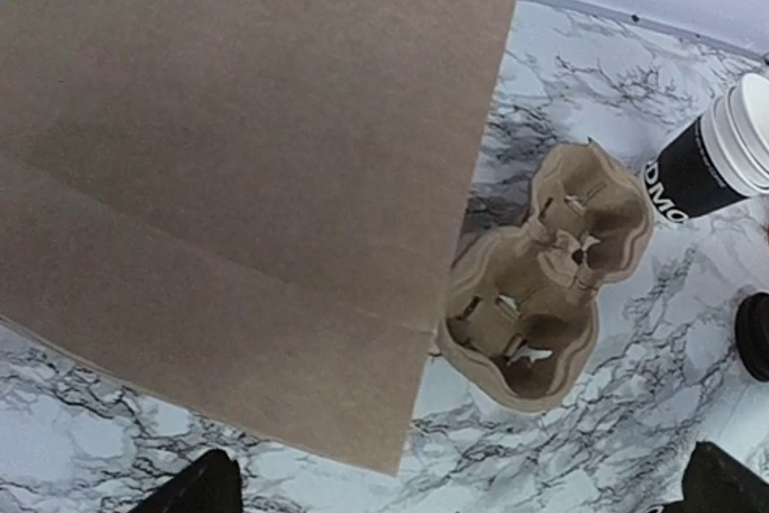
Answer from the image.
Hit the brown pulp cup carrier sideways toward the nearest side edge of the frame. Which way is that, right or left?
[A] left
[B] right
B
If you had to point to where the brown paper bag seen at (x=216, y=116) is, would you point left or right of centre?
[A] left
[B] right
A
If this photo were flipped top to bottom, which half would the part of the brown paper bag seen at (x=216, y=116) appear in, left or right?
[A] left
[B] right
A
